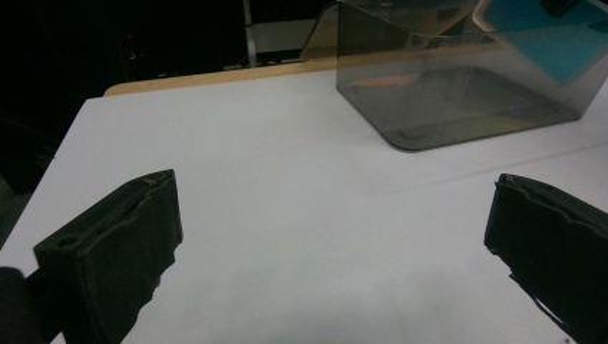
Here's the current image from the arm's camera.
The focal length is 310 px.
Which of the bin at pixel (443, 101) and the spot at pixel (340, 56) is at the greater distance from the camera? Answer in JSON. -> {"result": "spot at pixel (340, 56)"}
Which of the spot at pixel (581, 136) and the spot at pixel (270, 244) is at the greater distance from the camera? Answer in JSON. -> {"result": "spot at pixel (581, 136)"}
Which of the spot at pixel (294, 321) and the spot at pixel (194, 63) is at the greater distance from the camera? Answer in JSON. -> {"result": "spot at pixel (194, 63)"}
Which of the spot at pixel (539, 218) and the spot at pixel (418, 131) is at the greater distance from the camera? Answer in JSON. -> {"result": "spot at pixel (418, 131)"}
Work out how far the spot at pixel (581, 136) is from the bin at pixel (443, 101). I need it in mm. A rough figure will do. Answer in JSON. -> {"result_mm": 162}
